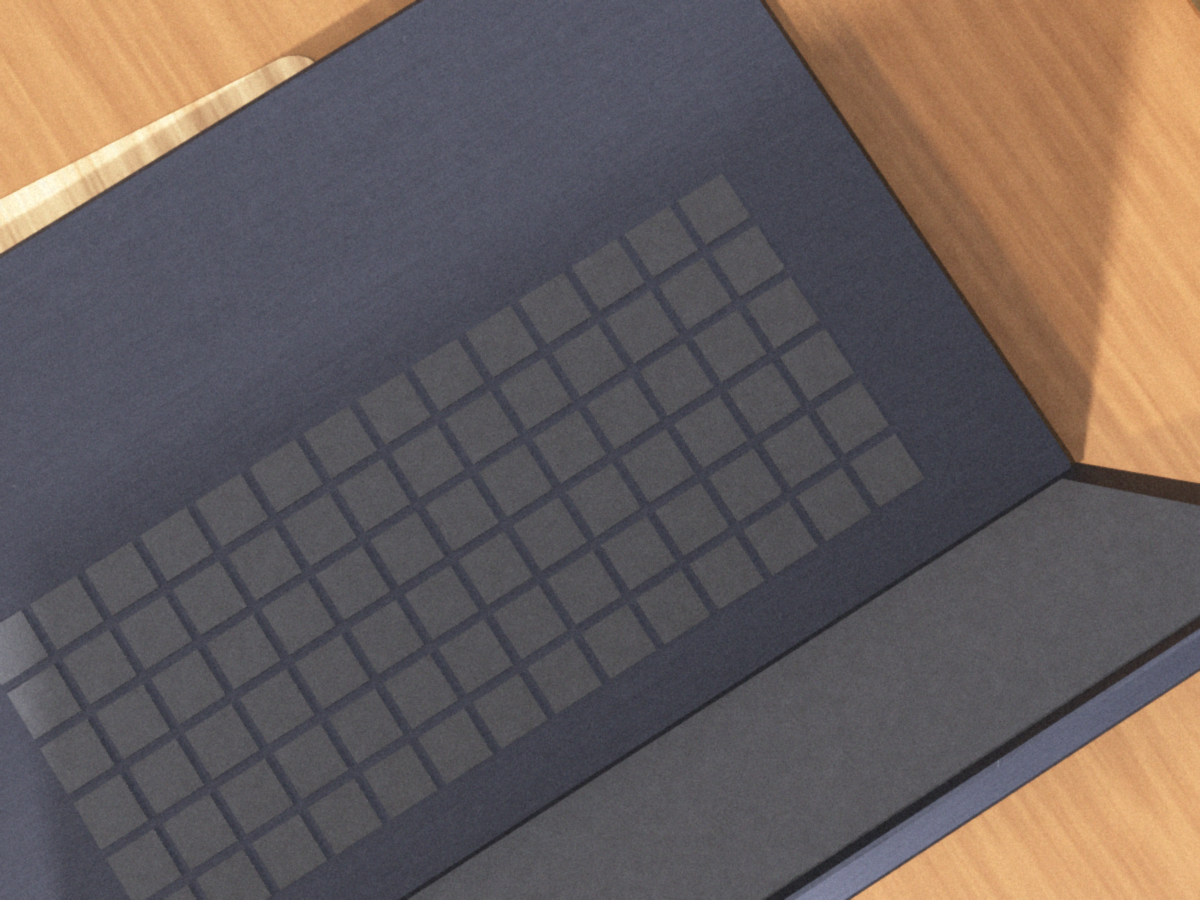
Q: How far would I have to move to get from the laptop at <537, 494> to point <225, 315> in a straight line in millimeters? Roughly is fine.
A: 109 mm.
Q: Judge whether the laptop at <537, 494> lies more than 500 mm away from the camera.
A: Yes.
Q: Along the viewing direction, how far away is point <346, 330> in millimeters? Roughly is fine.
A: 792 mm.
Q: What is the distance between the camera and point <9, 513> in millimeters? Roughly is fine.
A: 784 mm.
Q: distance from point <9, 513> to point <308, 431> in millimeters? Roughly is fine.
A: 92 mm.
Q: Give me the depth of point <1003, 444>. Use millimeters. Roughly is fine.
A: 787 mm.
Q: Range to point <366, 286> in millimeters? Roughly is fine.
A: 795 mm.
